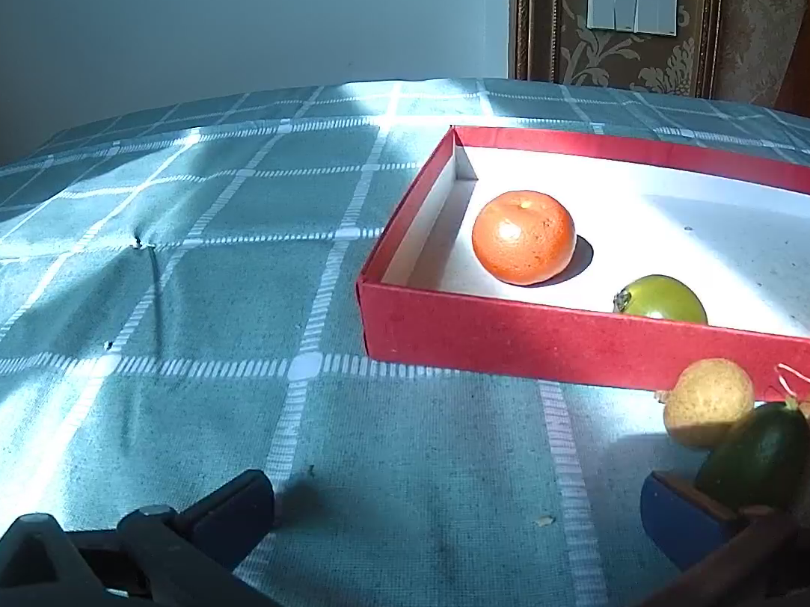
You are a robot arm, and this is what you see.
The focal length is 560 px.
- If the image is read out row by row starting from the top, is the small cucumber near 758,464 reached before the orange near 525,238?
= no
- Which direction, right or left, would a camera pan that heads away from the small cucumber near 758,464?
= left
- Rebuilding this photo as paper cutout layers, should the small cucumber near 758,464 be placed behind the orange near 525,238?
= no
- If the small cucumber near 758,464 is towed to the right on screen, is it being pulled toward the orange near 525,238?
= no
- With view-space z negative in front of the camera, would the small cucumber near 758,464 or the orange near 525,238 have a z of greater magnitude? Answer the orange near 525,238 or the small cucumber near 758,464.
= the orange
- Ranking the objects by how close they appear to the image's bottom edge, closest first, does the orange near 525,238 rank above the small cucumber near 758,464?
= no
